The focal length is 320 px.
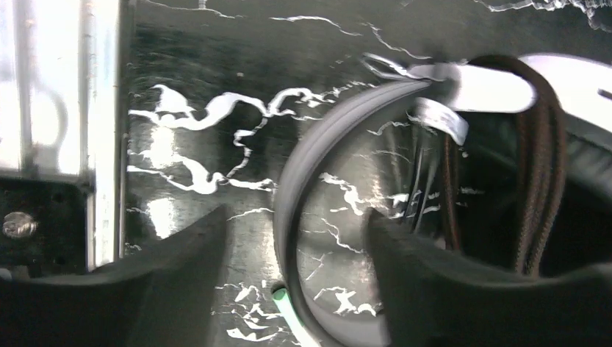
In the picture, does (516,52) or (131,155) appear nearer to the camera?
(131,155)

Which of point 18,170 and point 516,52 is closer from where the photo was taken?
point 18,170

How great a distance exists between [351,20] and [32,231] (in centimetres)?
23.1

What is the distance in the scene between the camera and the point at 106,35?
16.9 cm

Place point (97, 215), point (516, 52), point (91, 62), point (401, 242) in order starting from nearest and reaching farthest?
point (401, 242) → point (91, 62) → point (97, 215) → point (516, 52)

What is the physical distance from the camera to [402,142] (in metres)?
0.218

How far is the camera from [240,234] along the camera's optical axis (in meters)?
0.211

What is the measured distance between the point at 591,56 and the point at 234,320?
0.319 meters

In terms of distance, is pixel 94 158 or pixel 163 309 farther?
pixel 94 158

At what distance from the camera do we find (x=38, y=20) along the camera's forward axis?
6.37 inches

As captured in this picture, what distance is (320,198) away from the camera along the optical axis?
0.216m

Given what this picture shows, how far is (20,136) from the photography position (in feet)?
0.567

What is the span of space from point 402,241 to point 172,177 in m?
0.148

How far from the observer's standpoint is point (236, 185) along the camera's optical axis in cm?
20.3

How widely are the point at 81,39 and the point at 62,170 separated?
0.247ft

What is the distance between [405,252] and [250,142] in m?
0.131

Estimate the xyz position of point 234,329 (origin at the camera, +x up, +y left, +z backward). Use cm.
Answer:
(-11.4, 5.2, -22.8)

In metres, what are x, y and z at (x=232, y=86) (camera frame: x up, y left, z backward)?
(0.051, 0.043, -0.187)

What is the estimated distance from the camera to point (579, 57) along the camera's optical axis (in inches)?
8.98

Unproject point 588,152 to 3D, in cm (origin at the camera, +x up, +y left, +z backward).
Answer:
(0.8, -11.4, -12.8)

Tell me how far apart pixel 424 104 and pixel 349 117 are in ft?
0.117

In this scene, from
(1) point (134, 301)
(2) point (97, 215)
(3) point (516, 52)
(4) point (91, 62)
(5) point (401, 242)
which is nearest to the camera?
(1) point (134, 301)

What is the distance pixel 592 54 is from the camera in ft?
0.753
